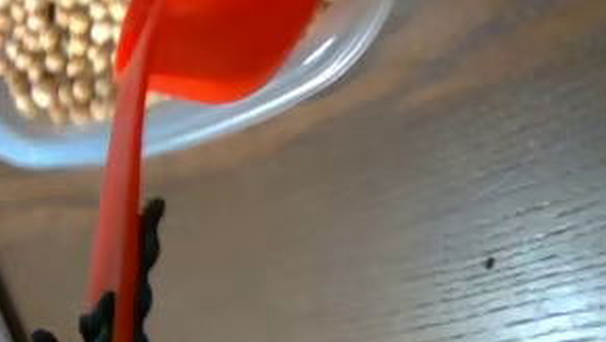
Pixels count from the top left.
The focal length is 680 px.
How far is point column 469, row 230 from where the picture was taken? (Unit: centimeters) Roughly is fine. 22 centimeters
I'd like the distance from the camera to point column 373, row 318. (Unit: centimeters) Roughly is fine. 25 centimeters
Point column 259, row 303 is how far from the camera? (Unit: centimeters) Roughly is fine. 28 centimeters
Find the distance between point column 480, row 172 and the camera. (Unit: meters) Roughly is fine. 0.22 meters
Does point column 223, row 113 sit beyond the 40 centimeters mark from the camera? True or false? False
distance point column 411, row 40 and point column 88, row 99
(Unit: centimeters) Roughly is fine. 10 centimeters
